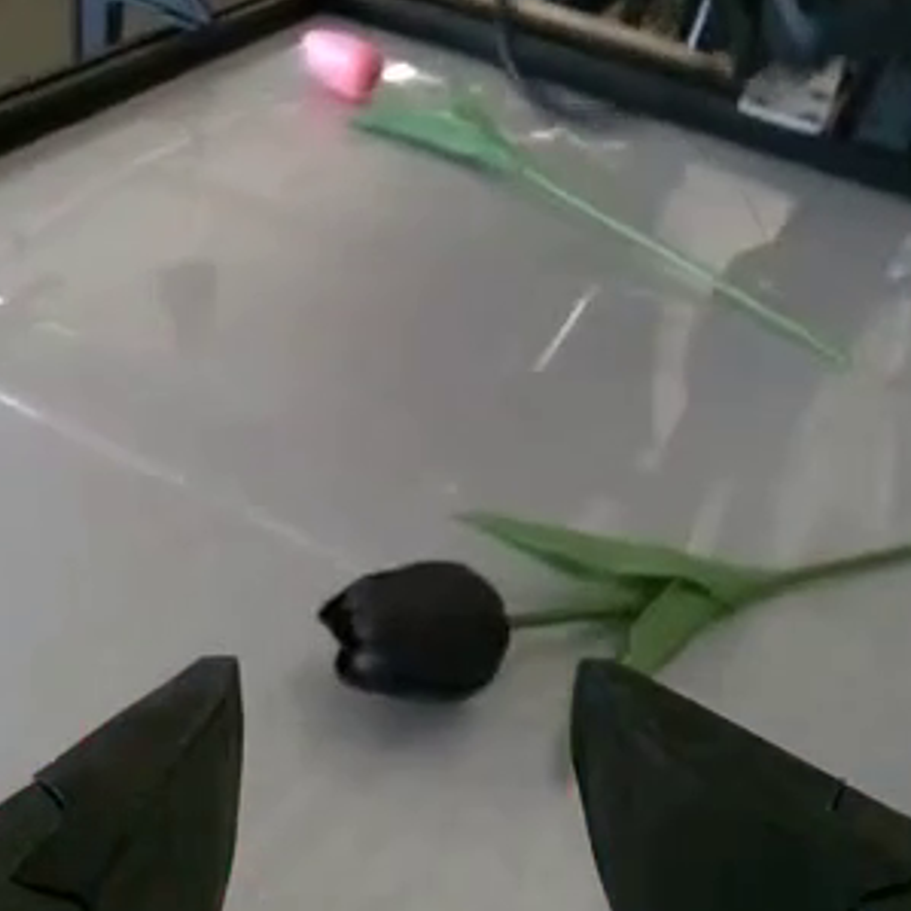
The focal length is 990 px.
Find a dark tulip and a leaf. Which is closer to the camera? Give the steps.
Dark tulip: pixel (421, 626), depth ≈ 24.1 cm
Leaf: pixel (598, 559), depth ≈ 29.3 cm
Compare the depths: 24.1 < 29.3
Answer: dark tulip
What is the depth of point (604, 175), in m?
0.523
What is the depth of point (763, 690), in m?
0.279
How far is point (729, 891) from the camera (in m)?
0.073
